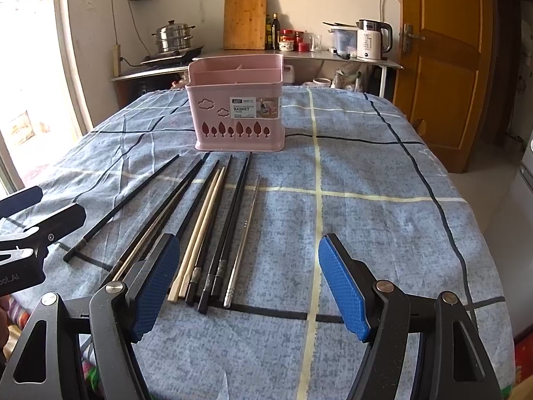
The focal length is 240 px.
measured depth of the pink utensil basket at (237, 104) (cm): 35.0
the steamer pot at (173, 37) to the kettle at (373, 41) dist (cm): 122.8
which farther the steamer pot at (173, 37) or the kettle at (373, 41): steamer pot
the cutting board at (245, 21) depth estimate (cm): 145.9
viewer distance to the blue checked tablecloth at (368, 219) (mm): 244
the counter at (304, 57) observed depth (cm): 120.7
